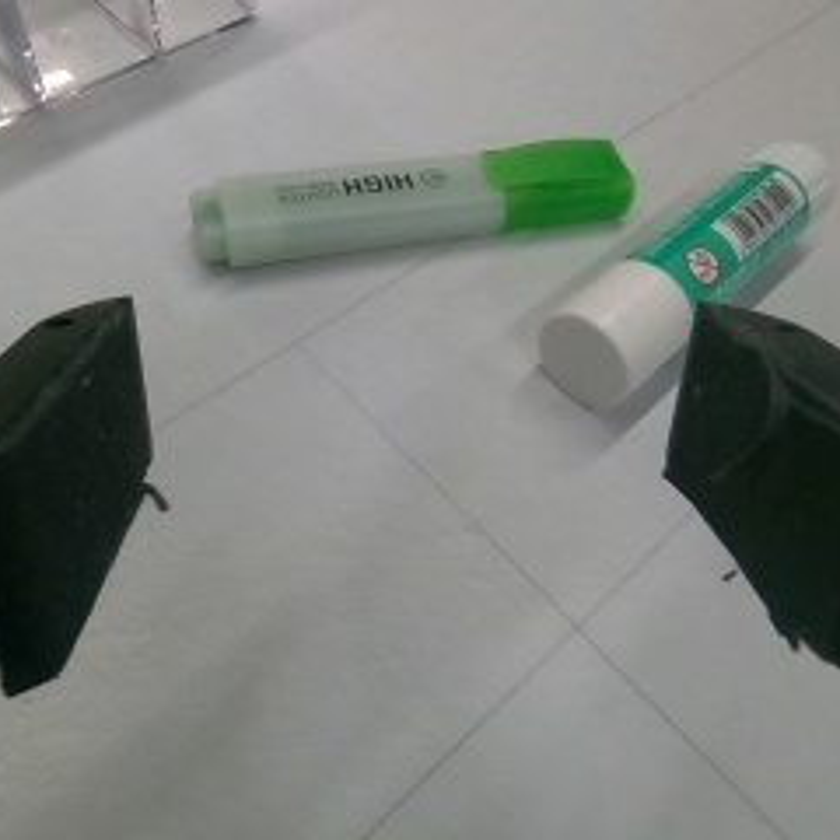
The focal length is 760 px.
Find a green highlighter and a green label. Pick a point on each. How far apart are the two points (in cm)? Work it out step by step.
Green highlighter: pixel (274, 218), depth ≈ 19.2 cm
Green label: pixel (719, 246), depth ≈ 18.0 cm
Gap in the image plane ≈ 10.7 cm
Depth gap = 19.2 − 18.0 = 1.2 cm
Distance = √(gap in the image plane² + depth gap²) = √(10.7² + 1.2²) = 10.8 cm
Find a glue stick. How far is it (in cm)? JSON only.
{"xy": [614, 330], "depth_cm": 16.5}
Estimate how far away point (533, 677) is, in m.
0.15
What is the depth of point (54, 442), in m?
0.08
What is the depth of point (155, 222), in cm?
20.7
